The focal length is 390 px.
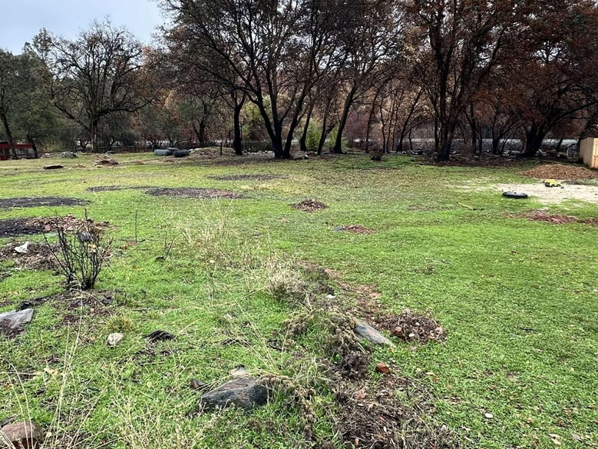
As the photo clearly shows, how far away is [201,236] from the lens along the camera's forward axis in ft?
15.1

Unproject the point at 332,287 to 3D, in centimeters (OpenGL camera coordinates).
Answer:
(28, -56, -353)

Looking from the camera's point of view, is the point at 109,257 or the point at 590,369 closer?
the point at 590,369

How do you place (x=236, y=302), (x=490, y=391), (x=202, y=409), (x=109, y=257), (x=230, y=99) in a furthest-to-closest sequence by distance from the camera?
1. (x=230, y=99)
2. (x=109, y=257)
3. (x=236, y=302)
4. (x=490, y=391)
5. (x=202, y=409)

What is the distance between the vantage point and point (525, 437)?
1.91 metres

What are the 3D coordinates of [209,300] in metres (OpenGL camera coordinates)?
(-0.72, -0.61, -3.09)

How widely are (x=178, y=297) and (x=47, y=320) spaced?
93 centimetres

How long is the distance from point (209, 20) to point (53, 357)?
1694 cm

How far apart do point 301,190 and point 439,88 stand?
13.9m

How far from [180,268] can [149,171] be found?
41.5 feet

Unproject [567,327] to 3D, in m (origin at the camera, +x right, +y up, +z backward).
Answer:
(1.95, -0.75, -3.00)

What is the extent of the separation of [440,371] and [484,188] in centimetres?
969

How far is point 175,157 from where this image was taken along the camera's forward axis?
2313 cm

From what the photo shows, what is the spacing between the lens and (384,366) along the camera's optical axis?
2.36m

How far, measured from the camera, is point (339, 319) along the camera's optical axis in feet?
8.83

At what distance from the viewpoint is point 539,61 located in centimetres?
1852

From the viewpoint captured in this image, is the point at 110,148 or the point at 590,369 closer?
the point at 590,369

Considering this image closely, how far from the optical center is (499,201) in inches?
347

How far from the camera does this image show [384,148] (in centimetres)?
3003

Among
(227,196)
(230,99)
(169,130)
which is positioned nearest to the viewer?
(227,196)

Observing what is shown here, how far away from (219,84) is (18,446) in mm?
19048

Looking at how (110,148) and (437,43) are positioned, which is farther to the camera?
(110,148)

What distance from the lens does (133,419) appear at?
1707 millimetres
